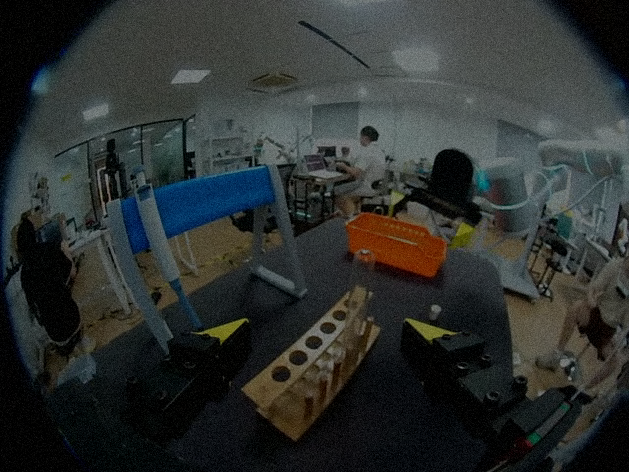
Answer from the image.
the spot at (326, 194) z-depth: 2.93 m.
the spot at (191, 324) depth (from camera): 0.33 m.
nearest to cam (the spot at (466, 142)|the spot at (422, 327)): The spot at (422, 327).
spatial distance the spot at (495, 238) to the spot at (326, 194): 3.00 m.
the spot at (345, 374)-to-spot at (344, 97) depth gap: 4.11 m.
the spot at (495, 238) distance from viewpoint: 2.72 m.
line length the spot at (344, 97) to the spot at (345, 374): 5.76 m.
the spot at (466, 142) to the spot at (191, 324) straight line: 5.47 m.
